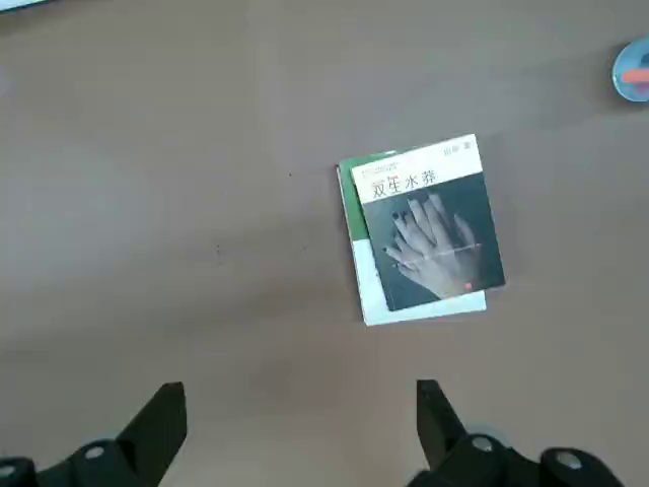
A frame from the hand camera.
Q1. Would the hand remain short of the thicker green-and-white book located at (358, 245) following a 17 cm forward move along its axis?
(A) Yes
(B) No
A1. A

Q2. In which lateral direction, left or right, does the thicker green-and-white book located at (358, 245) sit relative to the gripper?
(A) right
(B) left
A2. A

